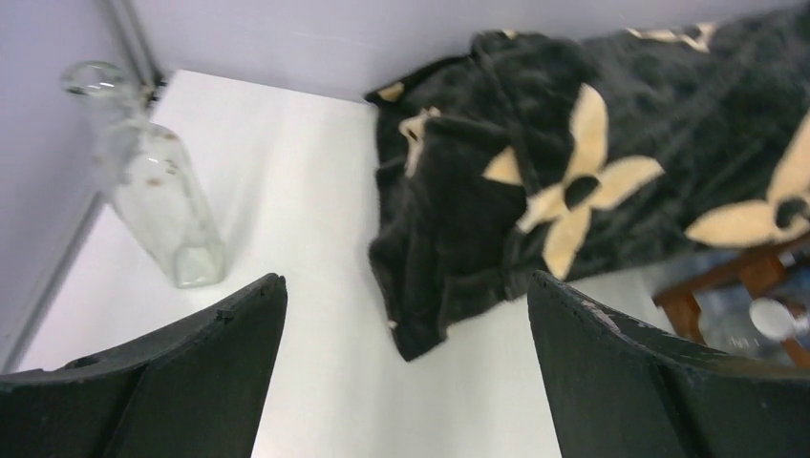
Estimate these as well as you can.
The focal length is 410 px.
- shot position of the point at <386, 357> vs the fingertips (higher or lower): lower
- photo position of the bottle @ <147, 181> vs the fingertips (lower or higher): higher
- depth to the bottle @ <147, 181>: 283 millimetres
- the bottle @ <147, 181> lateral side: left
